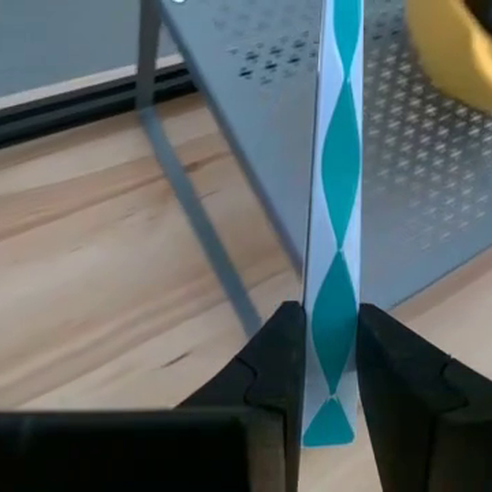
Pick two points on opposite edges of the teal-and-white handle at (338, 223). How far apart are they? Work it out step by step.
Actual size ≈ 1.1 cm
Edge pixels: (310, 223), (360, 223)
Size in pixels = 360 - 310 = 50 px
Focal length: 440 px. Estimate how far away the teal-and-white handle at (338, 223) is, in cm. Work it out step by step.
Depth = focal length × actual size / size in pixels = 440 × 1.1 / 50 = 9.7 cm
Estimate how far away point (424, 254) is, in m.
0.243
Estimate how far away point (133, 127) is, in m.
0.368
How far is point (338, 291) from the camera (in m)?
0.099
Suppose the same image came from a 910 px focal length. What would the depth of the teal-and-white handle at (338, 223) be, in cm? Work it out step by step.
Depth = focal length × actual size / size in pixels = 910 × 1.1 / 50 = 20.0 cm
